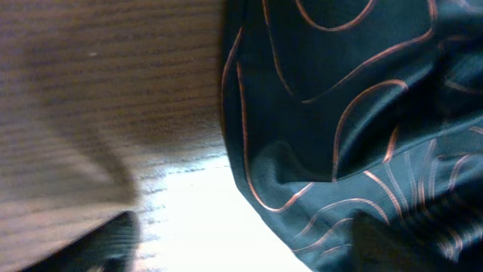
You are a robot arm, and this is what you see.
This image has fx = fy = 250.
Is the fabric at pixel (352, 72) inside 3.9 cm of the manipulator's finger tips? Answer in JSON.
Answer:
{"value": false}
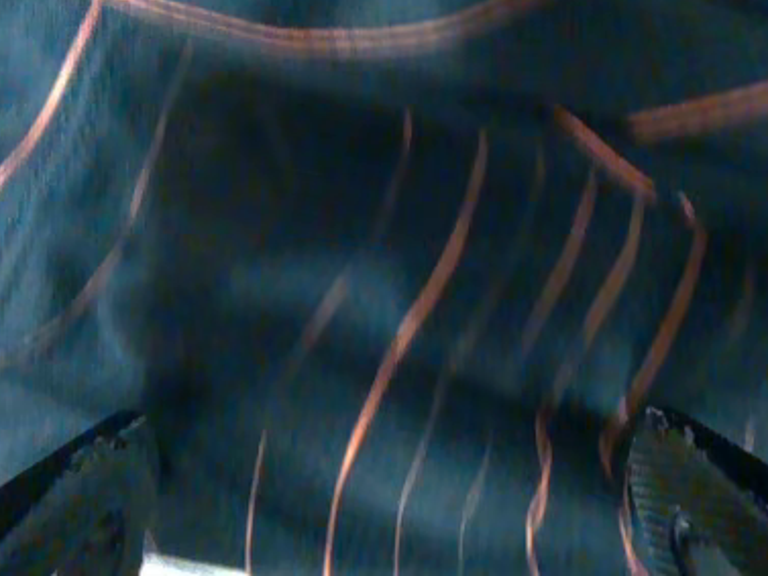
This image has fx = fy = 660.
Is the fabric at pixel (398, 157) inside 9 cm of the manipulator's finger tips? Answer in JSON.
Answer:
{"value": true}
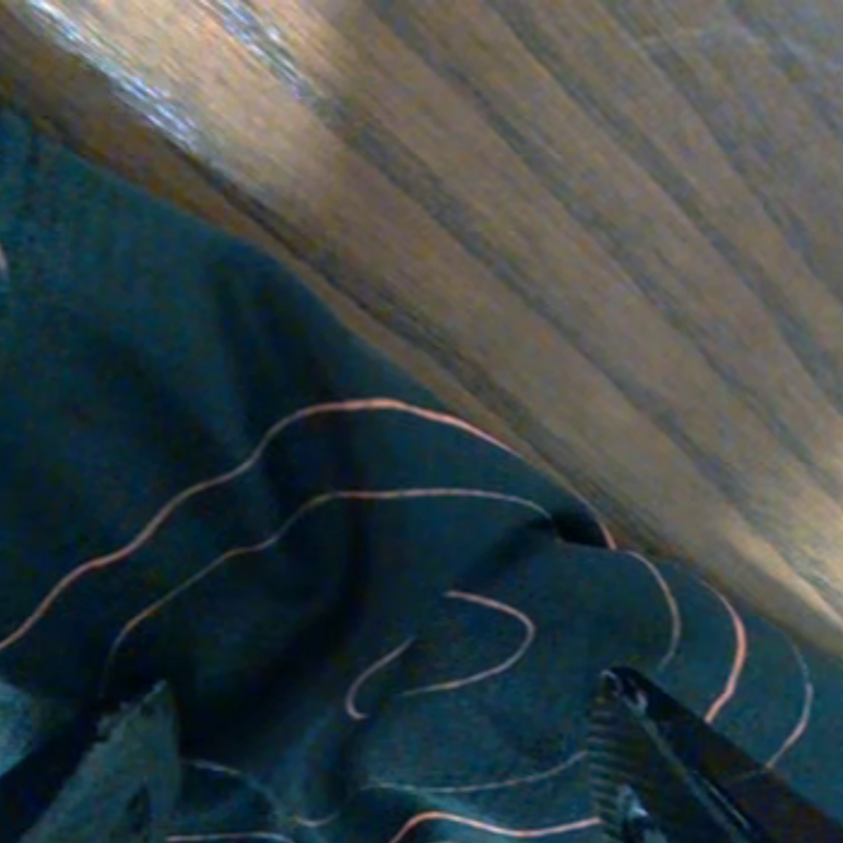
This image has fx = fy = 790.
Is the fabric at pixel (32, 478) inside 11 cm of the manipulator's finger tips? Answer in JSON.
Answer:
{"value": true}
